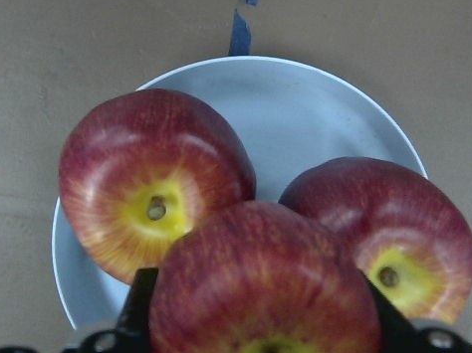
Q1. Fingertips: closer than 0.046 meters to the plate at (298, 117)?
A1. nope

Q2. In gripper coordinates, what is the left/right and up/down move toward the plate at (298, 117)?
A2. right by 0.028 meters, up by 0.055 meters

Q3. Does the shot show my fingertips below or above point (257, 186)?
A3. below

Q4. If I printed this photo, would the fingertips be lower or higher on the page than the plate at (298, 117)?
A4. lower

